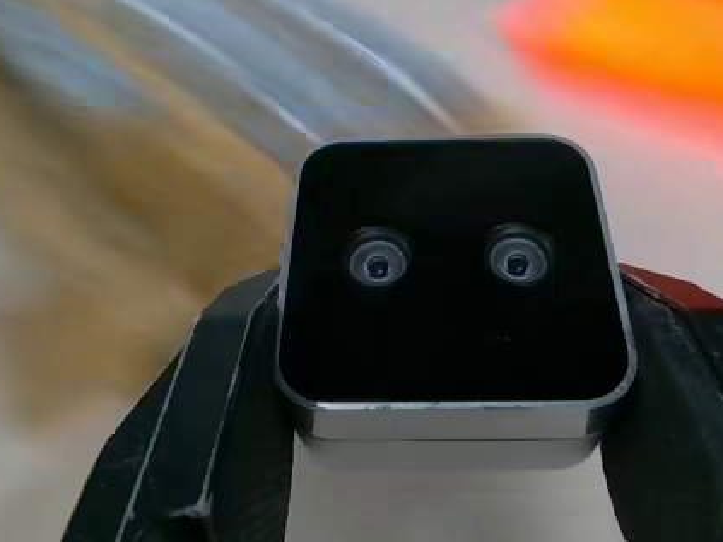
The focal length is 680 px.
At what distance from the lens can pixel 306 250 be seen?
0.086 metres

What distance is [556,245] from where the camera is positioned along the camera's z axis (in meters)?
0.083

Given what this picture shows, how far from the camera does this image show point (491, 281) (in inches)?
3.21

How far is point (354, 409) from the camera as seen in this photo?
7.5 centimetres

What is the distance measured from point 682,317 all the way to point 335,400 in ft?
0.128

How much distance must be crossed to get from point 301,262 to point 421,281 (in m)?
0.015

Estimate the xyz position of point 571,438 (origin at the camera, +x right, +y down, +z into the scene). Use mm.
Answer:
(25, 20, 79)

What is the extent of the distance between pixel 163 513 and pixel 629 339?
51 millimetres

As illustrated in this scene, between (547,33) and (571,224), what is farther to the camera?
(547,33)

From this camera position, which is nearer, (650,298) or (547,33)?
(650,298)

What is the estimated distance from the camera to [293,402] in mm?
75

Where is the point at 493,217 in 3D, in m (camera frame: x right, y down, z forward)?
(0.017, -0.007, 0.086)

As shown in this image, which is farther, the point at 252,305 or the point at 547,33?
the point at 547,33

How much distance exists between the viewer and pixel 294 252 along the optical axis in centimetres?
8.6

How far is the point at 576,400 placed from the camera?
7.3cm

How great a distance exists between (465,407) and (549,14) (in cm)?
29.3

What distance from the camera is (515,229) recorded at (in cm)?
8.5

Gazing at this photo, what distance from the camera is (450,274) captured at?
0.271 feet

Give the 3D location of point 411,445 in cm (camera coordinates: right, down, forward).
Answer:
(0.6, 2.1, 8.1)

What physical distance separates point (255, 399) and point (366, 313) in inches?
0.66
